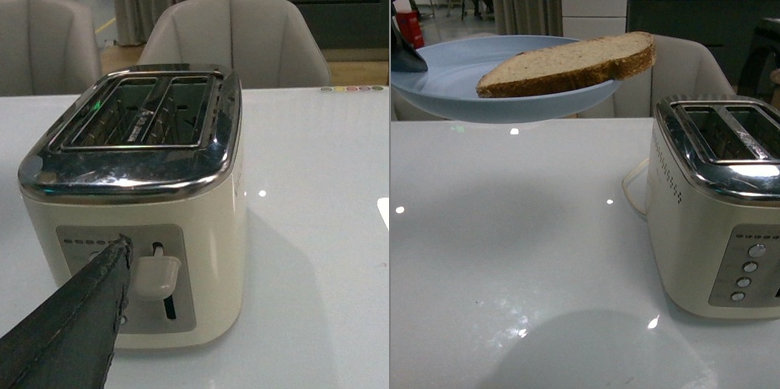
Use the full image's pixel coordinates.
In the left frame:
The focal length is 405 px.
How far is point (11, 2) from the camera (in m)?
1.028
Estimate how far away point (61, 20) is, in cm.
101.3
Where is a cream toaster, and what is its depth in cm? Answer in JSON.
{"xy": [140, 208], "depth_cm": 24.9}
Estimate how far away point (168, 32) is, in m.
0.983
